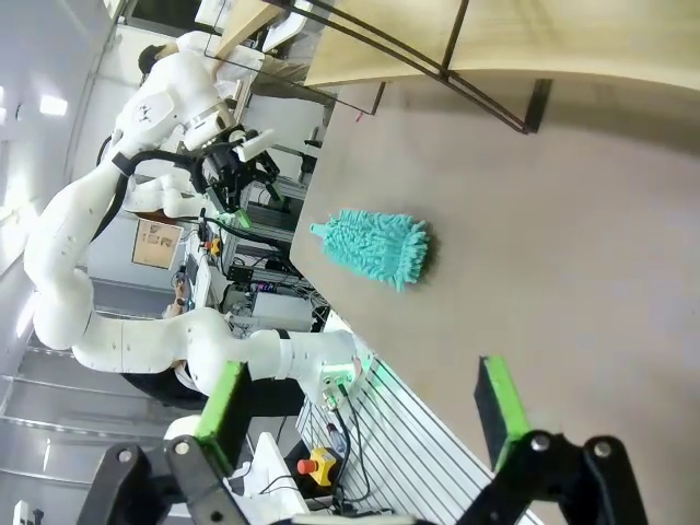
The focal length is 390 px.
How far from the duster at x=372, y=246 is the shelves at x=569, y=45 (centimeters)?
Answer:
43.3 cm.
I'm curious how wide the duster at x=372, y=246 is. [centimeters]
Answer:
11.6 cm.
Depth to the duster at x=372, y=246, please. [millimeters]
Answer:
624 mm.
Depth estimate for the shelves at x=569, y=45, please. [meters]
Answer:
0.236 m.
